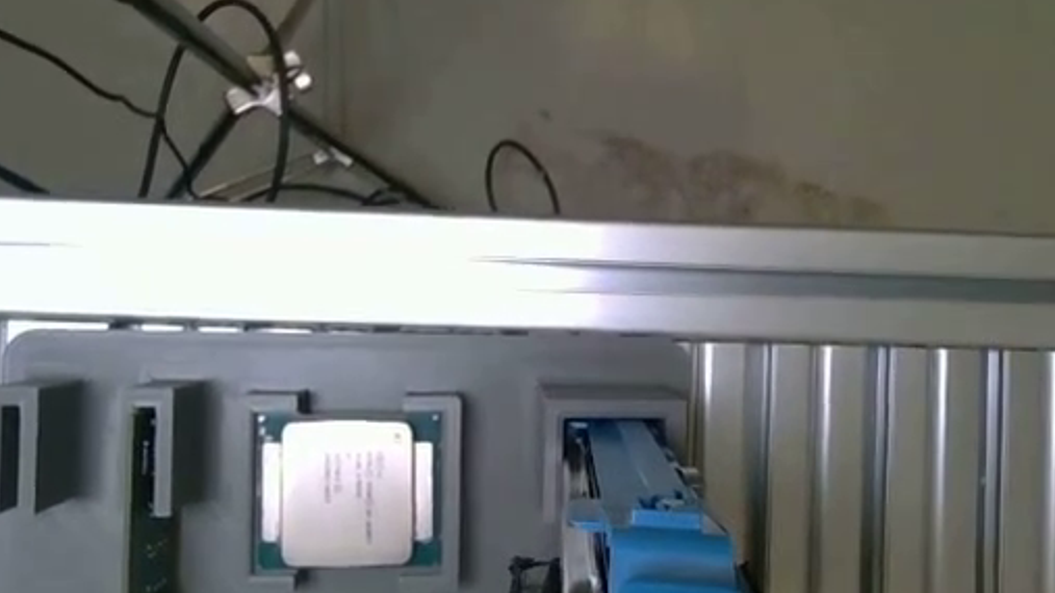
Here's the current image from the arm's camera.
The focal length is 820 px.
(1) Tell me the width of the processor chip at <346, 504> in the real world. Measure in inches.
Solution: 1.5in
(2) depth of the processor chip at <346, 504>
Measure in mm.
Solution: 233mm
